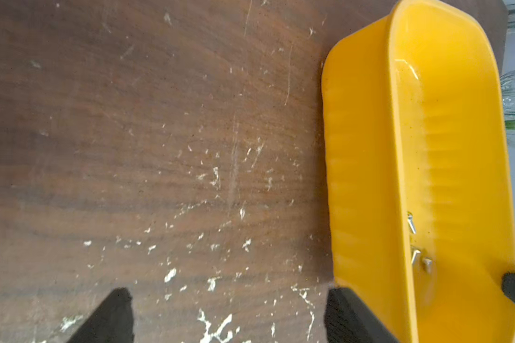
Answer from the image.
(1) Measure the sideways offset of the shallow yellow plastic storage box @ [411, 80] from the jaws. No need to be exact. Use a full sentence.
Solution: To be in line with the shallow yellow plastic storage box, the fingertips should slide 19 centimeters to the right.
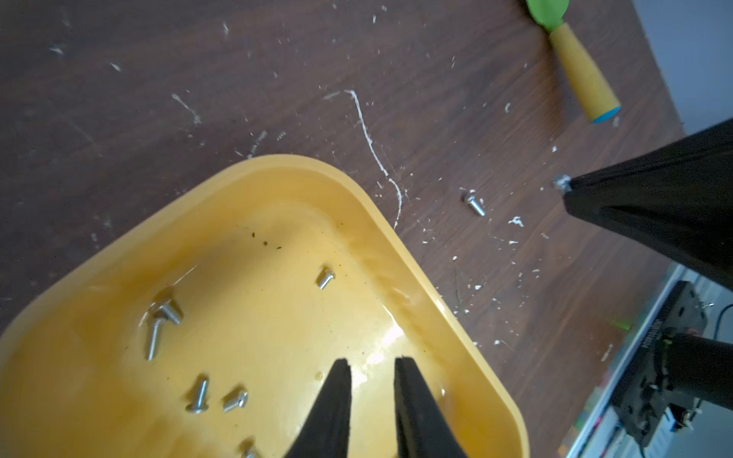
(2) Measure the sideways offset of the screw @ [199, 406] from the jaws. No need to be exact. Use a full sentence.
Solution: To be in line with the screw @ [199, 406], the fingertips should slide 10 centimeters to the left.
